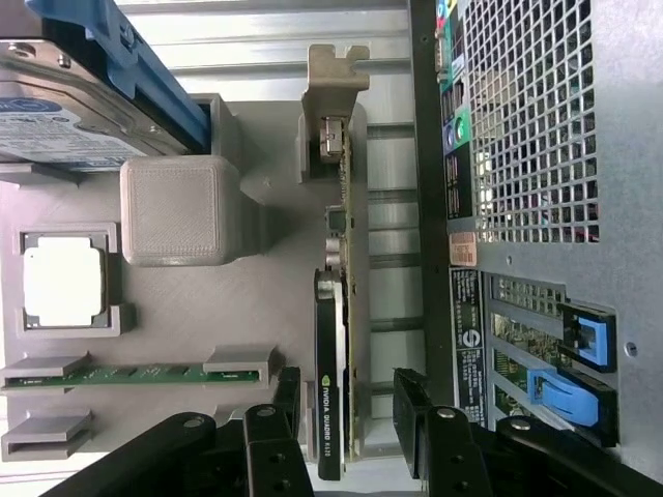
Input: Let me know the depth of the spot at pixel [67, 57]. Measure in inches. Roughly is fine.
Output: I'd estimate 4 inches.
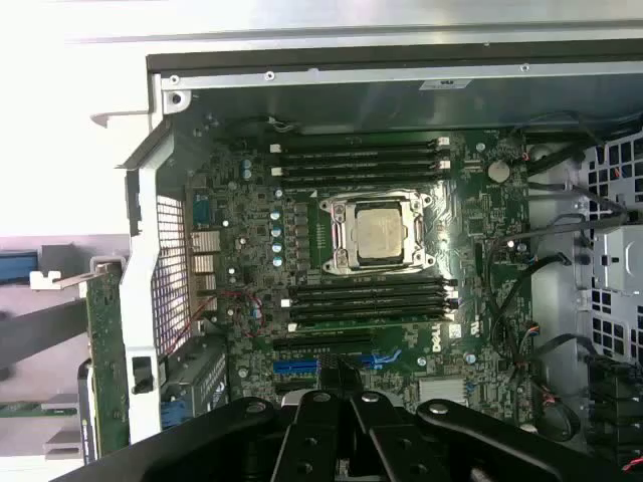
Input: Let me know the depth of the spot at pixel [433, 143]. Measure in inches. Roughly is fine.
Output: I'd estimate 14 inches.
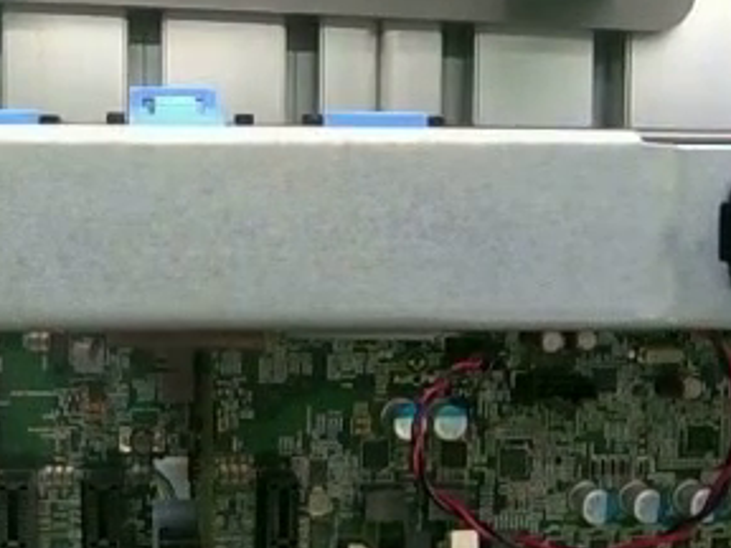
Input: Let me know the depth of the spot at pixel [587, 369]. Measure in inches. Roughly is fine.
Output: I'd estimate 10 inches.
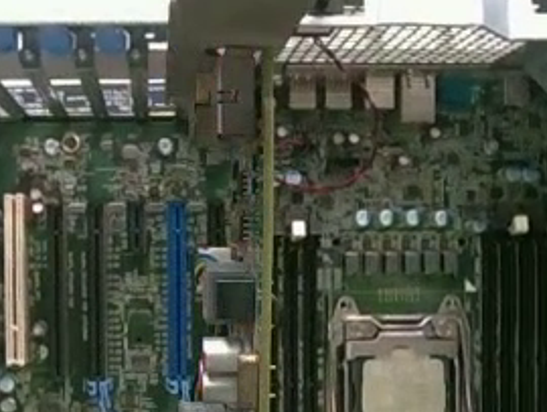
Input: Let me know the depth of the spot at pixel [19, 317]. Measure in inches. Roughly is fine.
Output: I'd estimate 15 inches.
